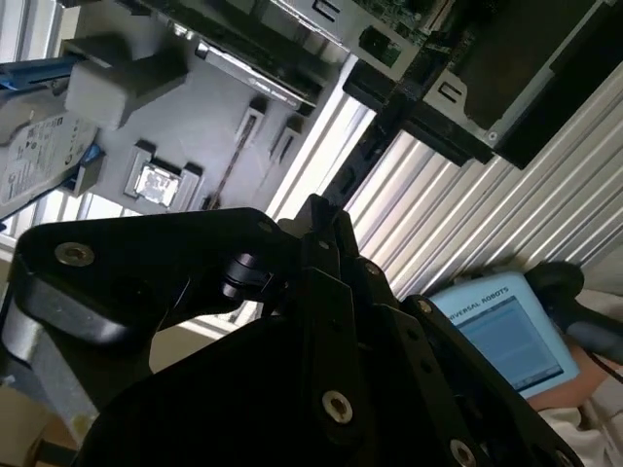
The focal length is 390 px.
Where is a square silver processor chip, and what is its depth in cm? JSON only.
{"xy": [157, 184], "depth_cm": 36.3}
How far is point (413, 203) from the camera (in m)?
0.400
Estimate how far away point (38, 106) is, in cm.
24.1
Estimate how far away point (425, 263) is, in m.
0.437
